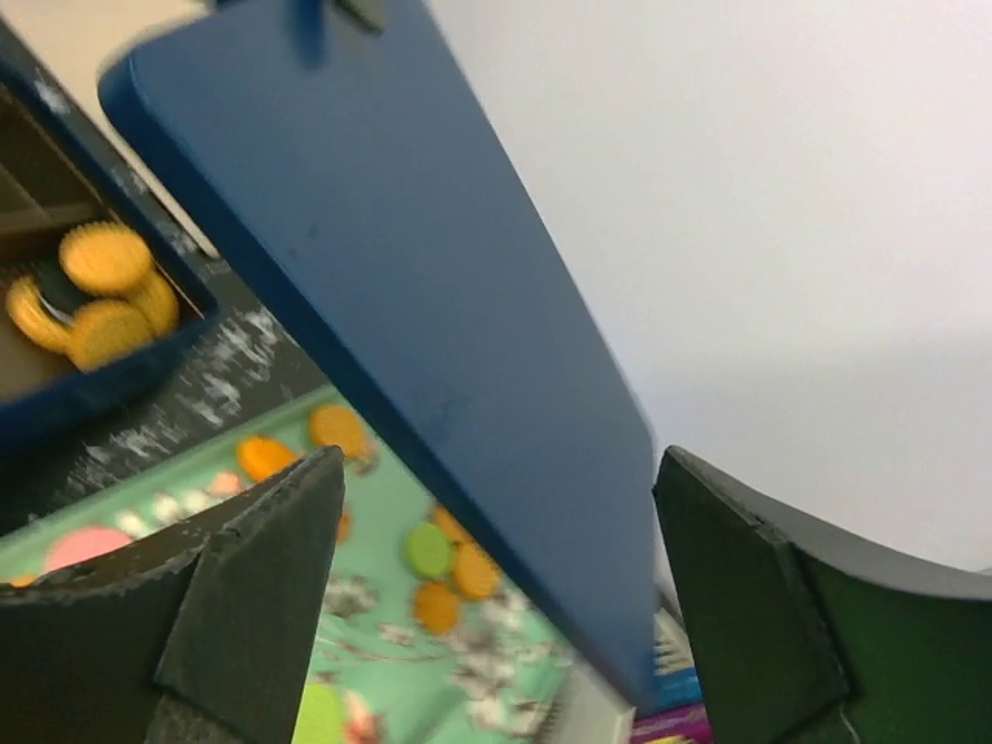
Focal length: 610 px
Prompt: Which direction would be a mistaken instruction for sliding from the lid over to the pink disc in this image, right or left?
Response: right

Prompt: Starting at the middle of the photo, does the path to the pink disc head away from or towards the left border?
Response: towards

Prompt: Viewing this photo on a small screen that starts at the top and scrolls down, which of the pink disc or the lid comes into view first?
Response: the lid

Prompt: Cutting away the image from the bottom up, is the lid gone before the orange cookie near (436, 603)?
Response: no

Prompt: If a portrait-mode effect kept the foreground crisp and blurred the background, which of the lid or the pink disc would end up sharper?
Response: the lid

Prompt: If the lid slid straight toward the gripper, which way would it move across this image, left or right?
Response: right

